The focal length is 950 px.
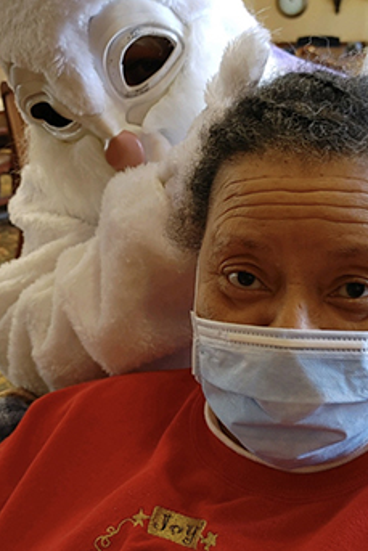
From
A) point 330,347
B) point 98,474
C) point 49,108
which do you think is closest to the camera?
point 330,347

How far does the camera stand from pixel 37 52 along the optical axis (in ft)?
4.56

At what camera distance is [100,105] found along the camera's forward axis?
1.39 meters

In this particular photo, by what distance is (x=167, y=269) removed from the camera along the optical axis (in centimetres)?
126

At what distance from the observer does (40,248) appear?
151 centimetres

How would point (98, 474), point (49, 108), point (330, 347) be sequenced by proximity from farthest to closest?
point (49, 108) → point (98, 474) → point (330, 347)

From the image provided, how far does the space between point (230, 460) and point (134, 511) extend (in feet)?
0.42

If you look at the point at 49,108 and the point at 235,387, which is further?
the point at 49,108

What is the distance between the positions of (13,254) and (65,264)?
16.1ft

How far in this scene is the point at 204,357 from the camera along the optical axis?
1059mm

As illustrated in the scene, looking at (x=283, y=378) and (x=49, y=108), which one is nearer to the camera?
(x=283, y=378)

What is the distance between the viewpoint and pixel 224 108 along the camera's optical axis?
116 centimetres

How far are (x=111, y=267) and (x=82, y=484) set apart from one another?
0.96 ft

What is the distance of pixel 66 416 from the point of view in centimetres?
123

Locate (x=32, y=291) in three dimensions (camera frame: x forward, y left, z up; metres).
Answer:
(1.43, 0.23, -0.02)

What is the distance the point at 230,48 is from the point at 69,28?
30 cm

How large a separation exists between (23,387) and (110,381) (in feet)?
0.89

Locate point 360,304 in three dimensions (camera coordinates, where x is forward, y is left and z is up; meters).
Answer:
(1.00, -0.19, -0.03)

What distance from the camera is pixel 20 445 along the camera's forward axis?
1238 mm

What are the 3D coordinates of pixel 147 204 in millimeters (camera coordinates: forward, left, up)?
(1264, 49, 93)

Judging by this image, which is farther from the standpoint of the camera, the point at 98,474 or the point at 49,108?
the point at 49,108

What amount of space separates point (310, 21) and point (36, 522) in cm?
1816

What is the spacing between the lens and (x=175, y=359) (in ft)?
4.48
